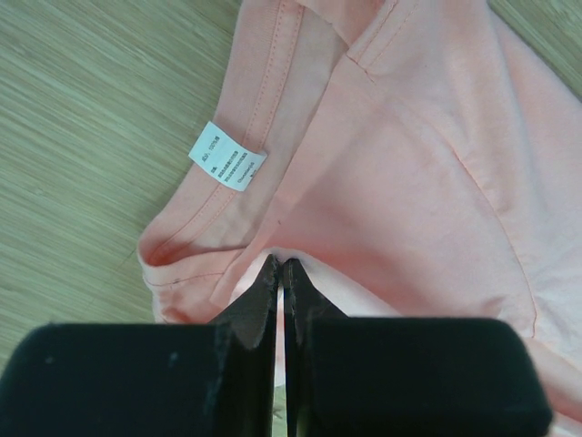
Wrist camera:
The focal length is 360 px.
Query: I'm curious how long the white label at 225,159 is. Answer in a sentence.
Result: I'd put the white label at 225,159 at 1.3 inches.
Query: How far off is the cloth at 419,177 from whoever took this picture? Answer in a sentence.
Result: Its depth is about 7.7 inches.
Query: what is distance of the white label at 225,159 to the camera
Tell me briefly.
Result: Somewhere near 7.0 inches.
